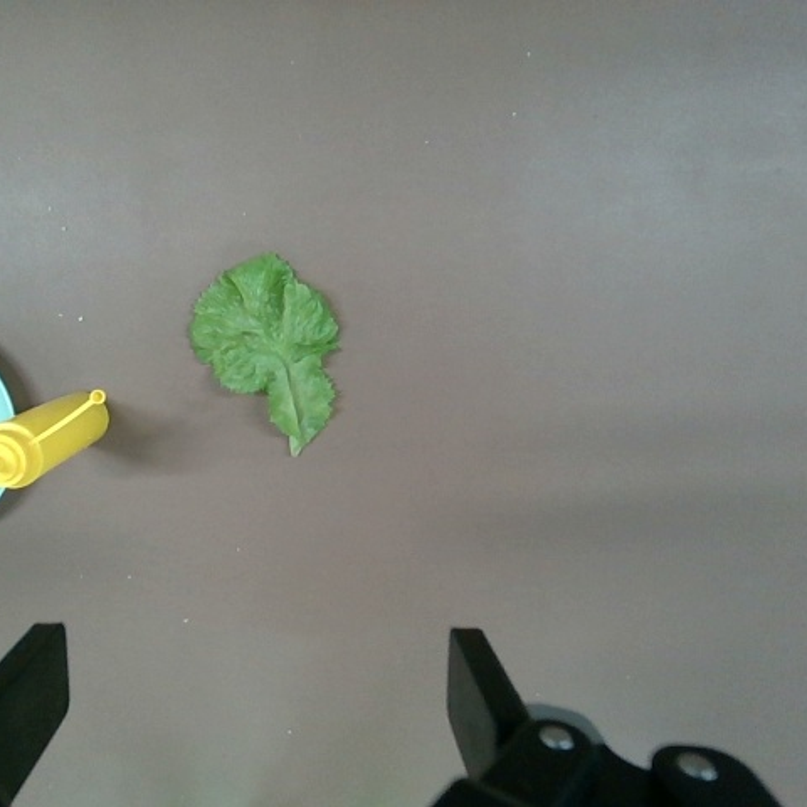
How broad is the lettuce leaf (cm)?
14.4
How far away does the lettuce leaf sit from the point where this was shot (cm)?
54.8
